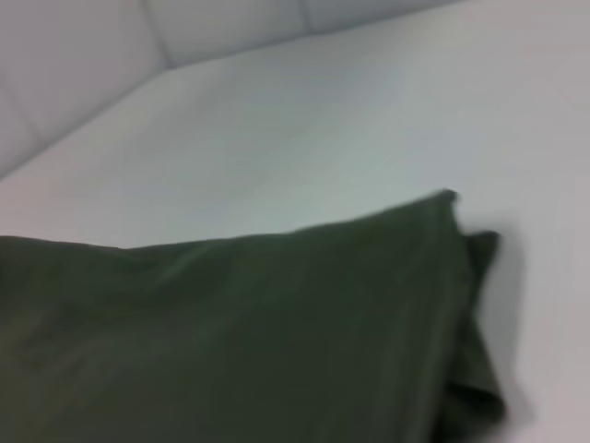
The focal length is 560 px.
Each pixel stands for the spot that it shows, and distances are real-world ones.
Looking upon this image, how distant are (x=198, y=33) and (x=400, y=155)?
2.656 ft

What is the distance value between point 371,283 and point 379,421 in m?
0.112

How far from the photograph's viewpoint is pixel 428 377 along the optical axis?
29.1cm

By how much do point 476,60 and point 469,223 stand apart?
1.201ft

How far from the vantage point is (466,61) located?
0.709 meters

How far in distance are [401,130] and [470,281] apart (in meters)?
0.279

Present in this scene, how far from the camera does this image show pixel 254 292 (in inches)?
16.57

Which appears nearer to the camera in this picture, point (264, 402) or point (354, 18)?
point (264, 402)

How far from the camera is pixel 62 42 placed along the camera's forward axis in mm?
1055

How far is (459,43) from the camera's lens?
77.8cm

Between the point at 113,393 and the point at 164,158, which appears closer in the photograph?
the point at 113,393

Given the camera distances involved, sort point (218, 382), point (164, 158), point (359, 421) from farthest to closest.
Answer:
point (164, 158) > point (218, 382) > point (359, 421)

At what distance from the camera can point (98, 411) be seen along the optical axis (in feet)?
1.205

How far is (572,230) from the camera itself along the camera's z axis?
365mm

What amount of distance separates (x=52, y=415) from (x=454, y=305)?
0.904 ft

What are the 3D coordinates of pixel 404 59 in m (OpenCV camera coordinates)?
(0.148, -0.234, 0.802)

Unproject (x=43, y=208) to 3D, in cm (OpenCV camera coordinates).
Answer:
(-34.8, -2.1, 76.4)

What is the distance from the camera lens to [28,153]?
100.3 centimetres

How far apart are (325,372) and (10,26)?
36.27 inches

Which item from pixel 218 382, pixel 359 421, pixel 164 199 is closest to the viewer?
pixel 359 421

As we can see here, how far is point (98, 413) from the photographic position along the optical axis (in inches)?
14.39

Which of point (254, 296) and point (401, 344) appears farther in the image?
point (254, 296)

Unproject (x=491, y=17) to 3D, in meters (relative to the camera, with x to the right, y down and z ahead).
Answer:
(0.283, -0.304, 0.834)
